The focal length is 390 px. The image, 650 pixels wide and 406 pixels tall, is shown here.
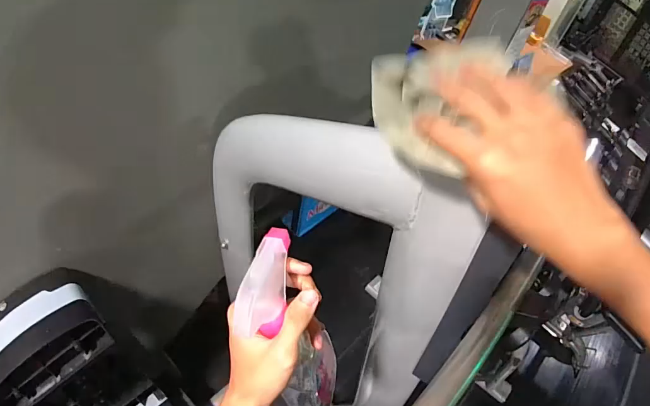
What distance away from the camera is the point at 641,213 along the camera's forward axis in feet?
3.210

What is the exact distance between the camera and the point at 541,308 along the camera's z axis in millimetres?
362

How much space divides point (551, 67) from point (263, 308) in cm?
235.3

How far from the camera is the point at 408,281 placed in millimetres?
455

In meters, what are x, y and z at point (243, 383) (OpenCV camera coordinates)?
(-0.068, 0.139, 0.275)

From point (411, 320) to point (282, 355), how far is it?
263mm

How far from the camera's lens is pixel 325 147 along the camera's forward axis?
1.514 ft

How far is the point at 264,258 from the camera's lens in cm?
27.9

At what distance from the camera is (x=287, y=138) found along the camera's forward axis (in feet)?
1.695

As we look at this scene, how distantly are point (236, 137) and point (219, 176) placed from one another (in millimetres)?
126

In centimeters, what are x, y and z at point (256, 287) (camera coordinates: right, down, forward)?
(-4.9, 5.8, 26.3)

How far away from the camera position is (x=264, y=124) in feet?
1.846

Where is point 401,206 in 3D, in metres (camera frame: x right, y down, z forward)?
(0.078, 0.003, 0.391)

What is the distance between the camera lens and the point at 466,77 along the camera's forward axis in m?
0.235

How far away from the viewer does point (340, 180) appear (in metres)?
0.461
